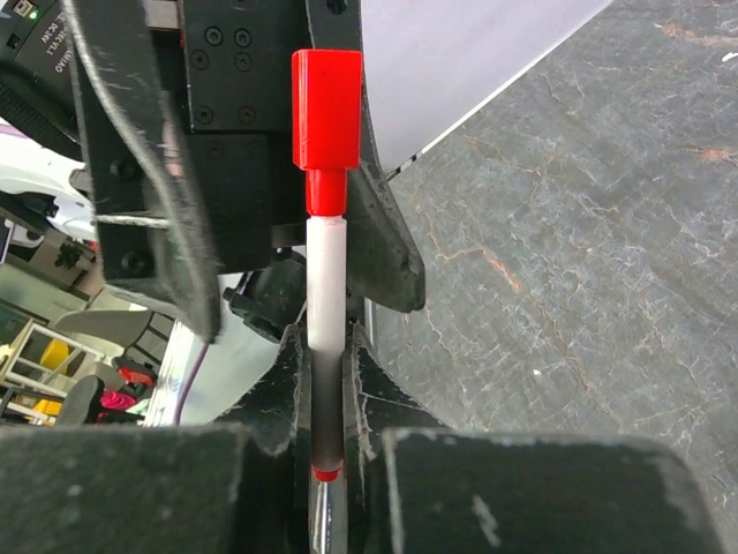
> What is the depth separation between the point at <43, 172> and the point at <521, 264>, the farther of the two (centimetres)? Reply in plain English.
9.0 centimeters, approximately.
> If you measured from the camera, would the point at <716, 351> or the point at <543, 344> be closer? Reply in plain English.
The point at <716, 351>, I think.
> The point at <258, 141> or the point at <393, 77>: which one is nearer the camera? Reply in plain English.
It looks like the point at <258, 141> is nearer.
> i need the depth for the point at <503, 128>
Report lengths in centimetres. Reply in plain English.
It's about 57.1 centimeters away.
> If I drew a straight line from the point at <503, 128> to the point at <716, 351>, how long would it be (centimetres)? Reply in plain English.
Looks like 34.3 centimeters.
